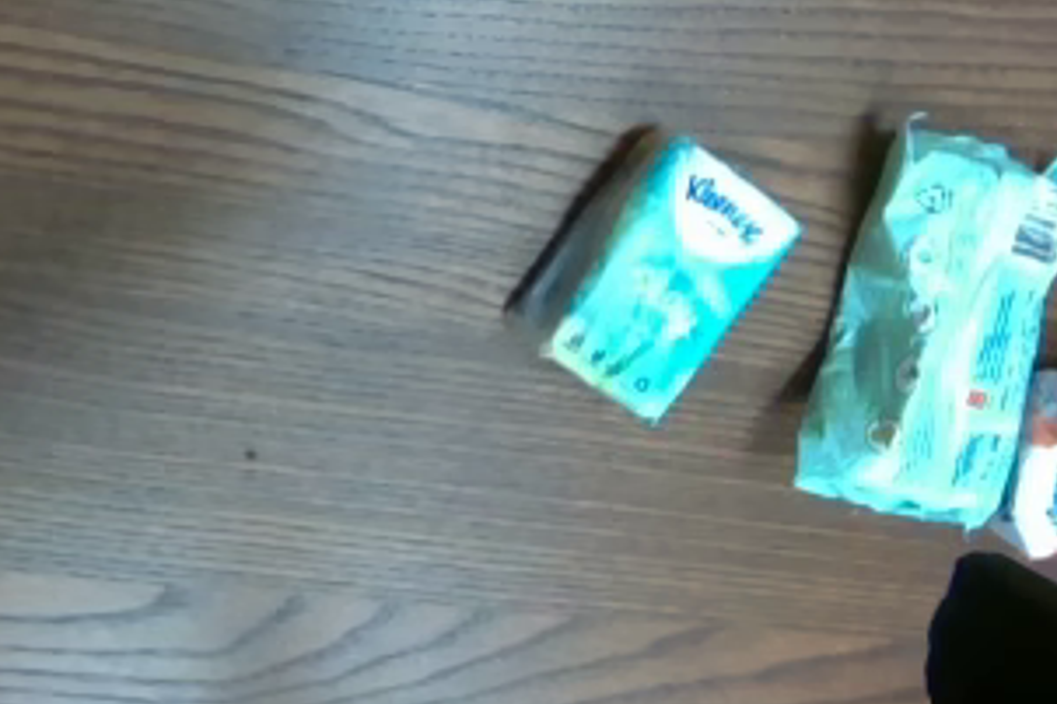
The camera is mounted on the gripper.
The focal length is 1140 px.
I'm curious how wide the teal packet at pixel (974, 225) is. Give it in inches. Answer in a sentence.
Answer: A gripper closing on the teal packet at pixel (974, 225) needs an opening of about 2.4 in.
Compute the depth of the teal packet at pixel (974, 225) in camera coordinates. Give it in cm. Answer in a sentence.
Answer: The distance from the camera to the teal packet at pixel (974, 225) is 34.2 cm.
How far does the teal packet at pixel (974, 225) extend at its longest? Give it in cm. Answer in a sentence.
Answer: At its longest, the teal packet at pixel (974, 225) measures roughly 11.5 cm.
